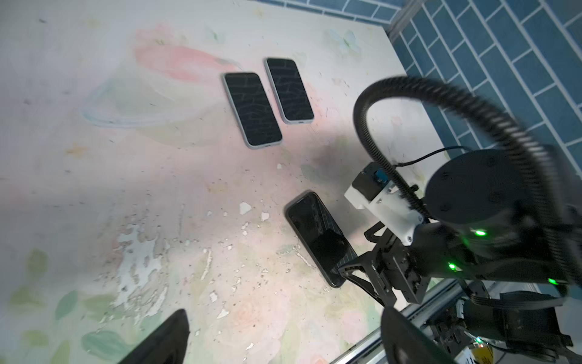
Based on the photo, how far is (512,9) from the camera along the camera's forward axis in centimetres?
47.3

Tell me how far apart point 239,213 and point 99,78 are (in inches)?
11.20

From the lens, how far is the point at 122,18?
1.154ft

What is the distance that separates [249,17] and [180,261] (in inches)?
19.86

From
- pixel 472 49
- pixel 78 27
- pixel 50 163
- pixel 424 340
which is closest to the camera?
pixel 424 340

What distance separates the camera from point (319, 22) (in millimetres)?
557

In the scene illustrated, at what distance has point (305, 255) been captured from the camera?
34.1 centimetres

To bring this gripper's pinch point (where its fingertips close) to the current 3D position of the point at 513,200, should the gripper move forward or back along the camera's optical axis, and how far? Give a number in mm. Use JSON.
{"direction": "forward", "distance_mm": 19}

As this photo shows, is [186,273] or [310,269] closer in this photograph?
[186,273]

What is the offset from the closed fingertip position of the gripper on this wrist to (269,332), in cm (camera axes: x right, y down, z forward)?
(-1.8, 12.5, 19.4)

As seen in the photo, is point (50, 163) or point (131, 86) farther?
point (131, 86)

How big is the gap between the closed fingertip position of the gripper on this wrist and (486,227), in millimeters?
130

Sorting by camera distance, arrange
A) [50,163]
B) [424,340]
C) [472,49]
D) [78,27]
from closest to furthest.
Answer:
[424,340] → [50,163] → [78,27] → [472,49]

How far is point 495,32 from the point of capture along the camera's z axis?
1.649ft

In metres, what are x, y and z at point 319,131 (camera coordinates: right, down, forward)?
(0.079, -0.135, 0.437)

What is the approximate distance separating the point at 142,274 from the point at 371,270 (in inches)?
10.83

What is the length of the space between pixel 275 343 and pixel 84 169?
0.34 m

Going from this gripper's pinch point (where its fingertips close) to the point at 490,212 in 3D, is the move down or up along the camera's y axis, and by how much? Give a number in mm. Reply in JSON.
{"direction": "up", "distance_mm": 44}

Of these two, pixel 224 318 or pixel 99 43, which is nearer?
pixel 224 318

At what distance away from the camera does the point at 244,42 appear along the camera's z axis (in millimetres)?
436

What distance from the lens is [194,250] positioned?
0.28 metres

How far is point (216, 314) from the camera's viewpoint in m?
0.27

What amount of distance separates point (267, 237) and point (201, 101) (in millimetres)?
250

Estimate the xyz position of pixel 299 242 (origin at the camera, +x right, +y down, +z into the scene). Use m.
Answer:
(0.028, 0.069, 0.344)

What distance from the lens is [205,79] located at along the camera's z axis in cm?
37.4

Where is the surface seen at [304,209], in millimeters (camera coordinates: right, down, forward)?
(38, 18, 362)
